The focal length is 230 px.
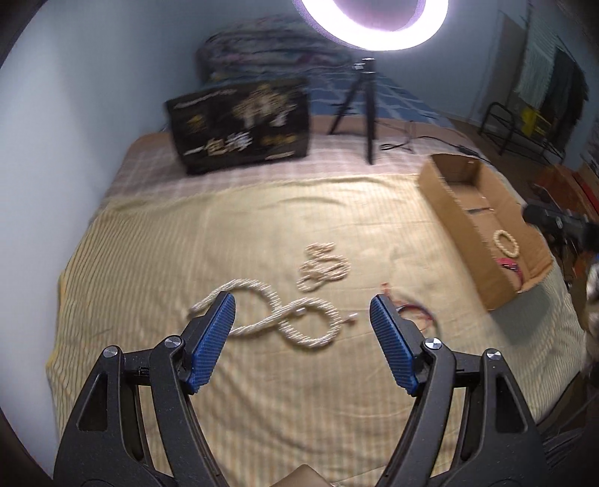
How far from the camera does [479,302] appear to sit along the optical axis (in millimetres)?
235

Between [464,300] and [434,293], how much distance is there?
0.165 ft

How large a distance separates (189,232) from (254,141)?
0.187 metres

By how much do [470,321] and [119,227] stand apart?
0.535m

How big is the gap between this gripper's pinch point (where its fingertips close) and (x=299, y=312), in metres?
0.115

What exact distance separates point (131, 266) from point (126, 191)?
0.198 m

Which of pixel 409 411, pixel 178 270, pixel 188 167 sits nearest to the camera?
pixel 409 411

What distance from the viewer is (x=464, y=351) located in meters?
0.199

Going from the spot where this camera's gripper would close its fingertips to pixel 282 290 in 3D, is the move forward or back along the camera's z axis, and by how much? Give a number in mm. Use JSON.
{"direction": "forward", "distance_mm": 123}

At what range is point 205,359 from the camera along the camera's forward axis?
0.074 meters

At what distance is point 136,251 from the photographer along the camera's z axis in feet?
0.879

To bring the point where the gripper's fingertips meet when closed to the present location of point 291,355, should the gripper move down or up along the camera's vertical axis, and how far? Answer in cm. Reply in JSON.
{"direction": "down", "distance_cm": 8.5}

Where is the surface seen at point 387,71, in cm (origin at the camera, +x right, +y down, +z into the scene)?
(65.0, -122.6, 130.4)

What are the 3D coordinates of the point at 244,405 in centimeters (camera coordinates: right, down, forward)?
(-5.4, 16.4, 17.5)

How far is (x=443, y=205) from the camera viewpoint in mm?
293

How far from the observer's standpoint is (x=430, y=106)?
1.521 m

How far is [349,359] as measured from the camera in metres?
0.207

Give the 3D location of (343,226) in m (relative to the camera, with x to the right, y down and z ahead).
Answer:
(0.058, -0.014, 0.310)

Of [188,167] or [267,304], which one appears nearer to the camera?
[267,304]

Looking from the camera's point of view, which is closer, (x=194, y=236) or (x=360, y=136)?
(x=194, y=236)

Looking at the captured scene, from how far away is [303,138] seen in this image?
380 millimetres

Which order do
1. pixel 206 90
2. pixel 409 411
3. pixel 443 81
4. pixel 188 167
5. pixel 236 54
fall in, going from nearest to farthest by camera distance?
pixel 409 411 → pixel 206 90 → pixel 188 167 → pixel 236 54 → pixel 443 81

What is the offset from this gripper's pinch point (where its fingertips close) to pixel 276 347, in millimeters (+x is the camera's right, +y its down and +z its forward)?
(-24, 78, 84)

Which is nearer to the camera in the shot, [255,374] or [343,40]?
[255,374]

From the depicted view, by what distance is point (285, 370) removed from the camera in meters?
0.200

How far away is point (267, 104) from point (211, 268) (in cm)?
26.3

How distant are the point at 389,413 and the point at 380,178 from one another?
34.0cm
